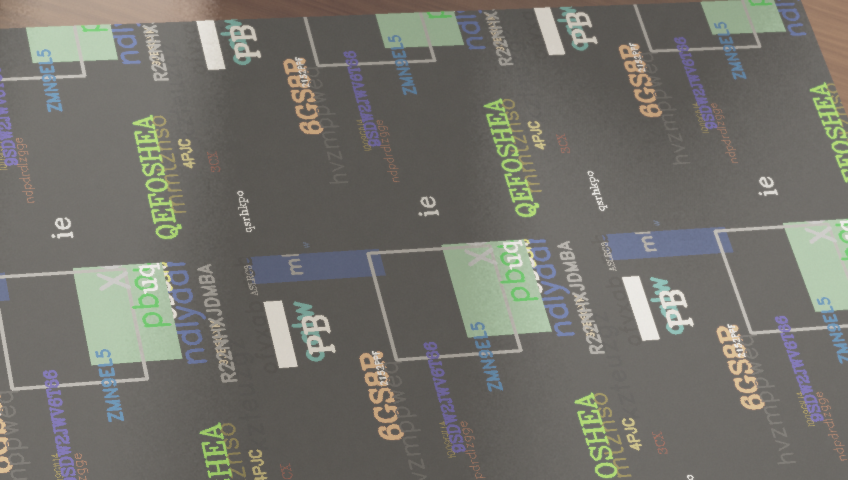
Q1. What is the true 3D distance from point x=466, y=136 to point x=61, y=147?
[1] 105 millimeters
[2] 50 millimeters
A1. 1

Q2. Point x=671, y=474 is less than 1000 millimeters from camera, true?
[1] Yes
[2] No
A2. 1

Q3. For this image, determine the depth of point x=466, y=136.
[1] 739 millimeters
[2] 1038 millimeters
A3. 1

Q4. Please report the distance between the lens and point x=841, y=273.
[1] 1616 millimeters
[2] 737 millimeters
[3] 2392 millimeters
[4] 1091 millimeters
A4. 2

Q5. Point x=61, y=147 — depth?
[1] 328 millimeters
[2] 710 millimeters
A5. 2

